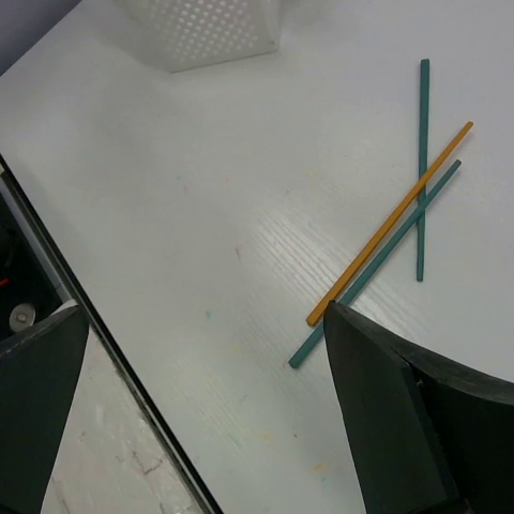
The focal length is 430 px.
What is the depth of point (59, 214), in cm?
42.5
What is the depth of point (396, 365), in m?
0.089
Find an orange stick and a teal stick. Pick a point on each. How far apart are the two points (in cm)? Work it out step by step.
Orange stick: at (314, 318), depth ≈ 29.8 cm
Teal stick: at (351, 293), depth ≈ 29.5 cm
Offset in the image plane ≈ 3.1 cm
Depth offset = 29.8 - 29.5 = 0.3 cm
Distance = √(offset in the image plane² + depth offset²) = √(3.1² + 0.3²) = 3.1 cm
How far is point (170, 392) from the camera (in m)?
0.319
